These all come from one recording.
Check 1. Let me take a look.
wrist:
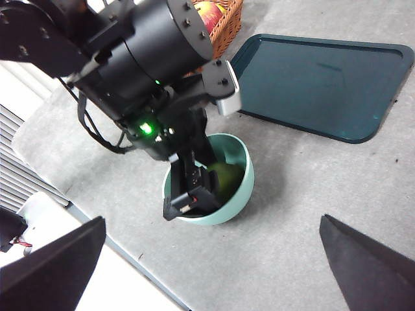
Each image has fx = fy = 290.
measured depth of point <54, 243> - 9.8 centimetres
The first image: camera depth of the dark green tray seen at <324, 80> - 41.6 centimetres
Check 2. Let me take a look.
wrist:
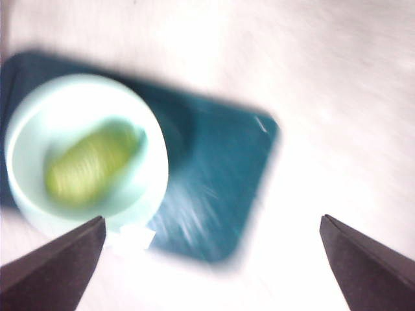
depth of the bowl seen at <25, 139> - 22.1 centimetres
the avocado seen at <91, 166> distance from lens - 22.8 centimetres
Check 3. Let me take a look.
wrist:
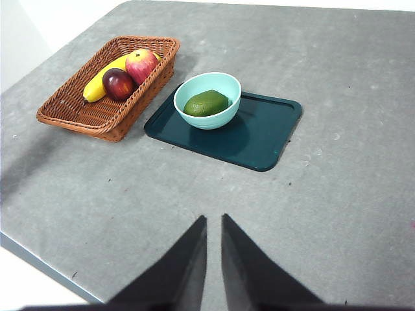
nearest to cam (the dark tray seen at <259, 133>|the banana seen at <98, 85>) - the dark tray
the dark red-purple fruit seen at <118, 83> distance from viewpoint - 56.8 centimetres
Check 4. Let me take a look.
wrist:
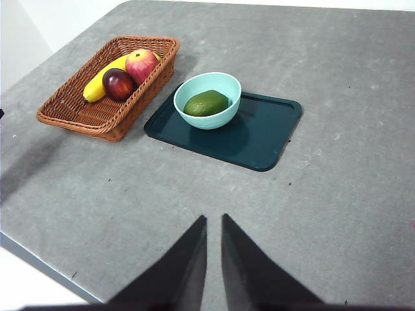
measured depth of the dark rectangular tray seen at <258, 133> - 50.3 centimetres
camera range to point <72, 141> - 59.1 centimetres
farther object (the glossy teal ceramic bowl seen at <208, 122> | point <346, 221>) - the glossy teal ceramic bowl seen at <208, 122>
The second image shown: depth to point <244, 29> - 27.0 centimetres
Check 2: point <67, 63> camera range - 27.0 centimetres
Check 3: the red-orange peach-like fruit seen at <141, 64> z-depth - 57.1 centimetres
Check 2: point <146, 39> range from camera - 27.0 centimetres
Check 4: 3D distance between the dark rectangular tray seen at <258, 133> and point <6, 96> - 67.1 centimetres
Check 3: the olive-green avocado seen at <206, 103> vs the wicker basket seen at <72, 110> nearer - the olive-green avocado
